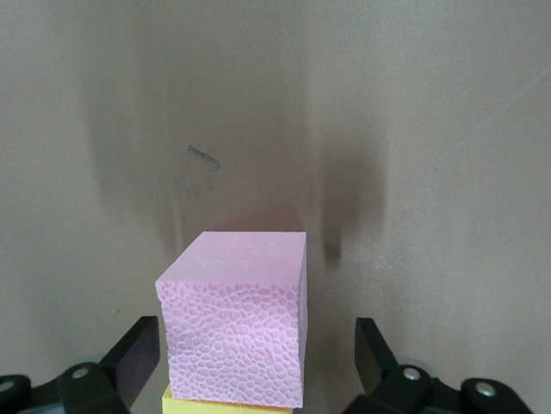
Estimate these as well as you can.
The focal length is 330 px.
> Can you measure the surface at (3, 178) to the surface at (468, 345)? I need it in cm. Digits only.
29.5
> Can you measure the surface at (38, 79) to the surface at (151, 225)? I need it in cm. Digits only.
10.0
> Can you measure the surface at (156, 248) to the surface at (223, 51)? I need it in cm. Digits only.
11.8
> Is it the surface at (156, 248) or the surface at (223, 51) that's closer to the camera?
surface at (223, 51)
